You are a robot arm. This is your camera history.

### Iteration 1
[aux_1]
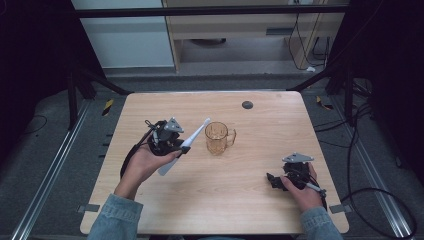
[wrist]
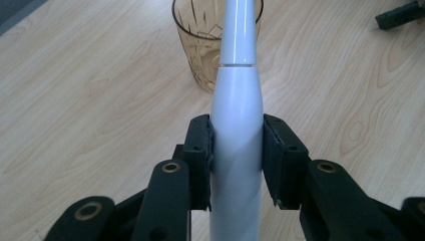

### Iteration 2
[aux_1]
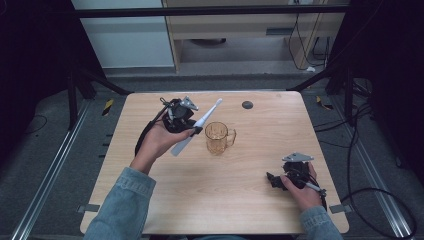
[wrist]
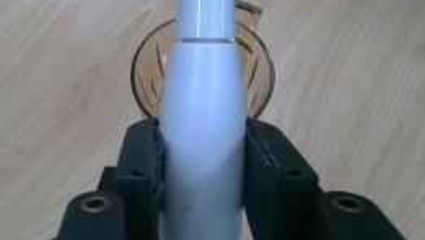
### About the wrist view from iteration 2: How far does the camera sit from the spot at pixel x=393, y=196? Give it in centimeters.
27.5 centimeters

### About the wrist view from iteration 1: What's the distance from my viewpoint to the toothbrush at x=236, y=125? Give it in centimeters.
9.1 centimeters

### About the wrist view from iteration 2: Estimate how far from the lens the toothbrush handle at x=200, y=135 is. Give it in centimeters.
9.1 centimeters

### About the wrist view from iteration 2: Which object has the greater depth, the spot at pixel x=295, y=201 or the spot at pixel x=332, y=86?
the spot at pixel x=332, y=86

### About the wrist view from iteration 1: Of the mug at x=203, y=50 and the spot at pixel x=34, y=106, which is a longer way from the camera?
the spot at pixel x=34, y=106

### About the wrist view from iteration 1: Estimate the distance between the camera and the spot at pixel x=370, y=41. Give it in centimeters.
27.7 centimeters

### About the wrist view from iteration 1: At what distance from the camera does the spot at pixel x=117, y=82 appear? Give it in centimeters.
27.9 centimeters

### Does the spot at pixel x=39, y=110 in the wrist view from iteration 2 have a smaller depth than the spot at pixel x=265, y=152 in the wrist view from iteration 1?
no

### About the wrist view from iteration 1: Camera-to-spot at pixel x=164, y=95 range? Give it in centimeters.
26.8 centimeters

